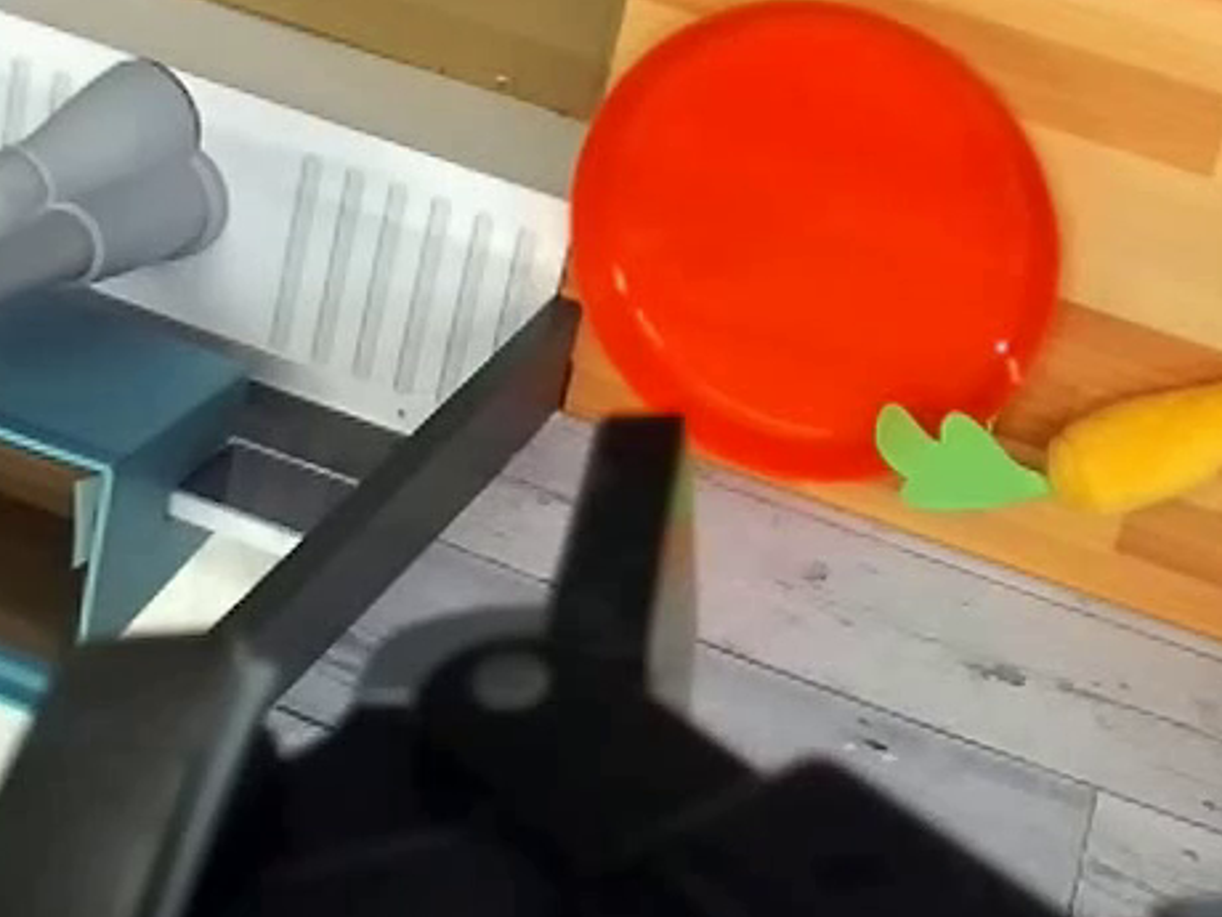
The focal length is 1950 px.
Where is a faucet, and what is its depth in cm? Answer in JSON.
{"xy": [19, 216], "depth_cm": 65.6}
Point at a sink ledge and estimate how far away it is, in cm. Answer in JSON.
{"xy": [381, 299], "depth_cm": 77.2}
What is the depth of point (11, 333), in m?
0.693
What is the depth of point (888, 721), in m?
0.606
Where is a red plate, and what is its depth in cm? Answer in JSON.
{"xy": [816, 229], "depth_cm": 72.1}
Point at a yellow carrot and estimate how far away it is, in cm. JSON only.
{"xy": [1194, 439], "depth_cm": 69.3}
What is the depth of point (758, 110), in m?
0.711
